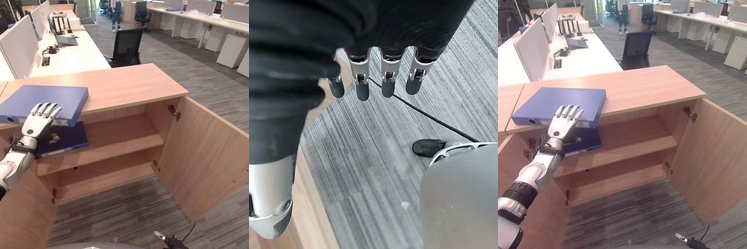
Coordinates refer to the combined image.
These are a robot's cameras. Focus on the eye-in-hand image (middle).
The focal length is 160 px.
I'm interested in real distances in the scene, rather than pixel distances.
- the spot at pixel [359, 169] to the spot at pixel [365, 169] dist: 2.5 cm
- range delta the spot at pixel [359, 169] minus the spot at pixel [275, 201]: 54.7 cm
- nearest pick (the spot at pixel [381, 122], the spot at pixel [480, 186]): the spot at pixel [480, 186]
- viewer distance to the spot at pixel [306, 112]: 6.9 cm
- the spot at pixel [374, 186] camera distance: 60.2 cm
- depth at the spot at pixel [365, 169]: 61.9 cm
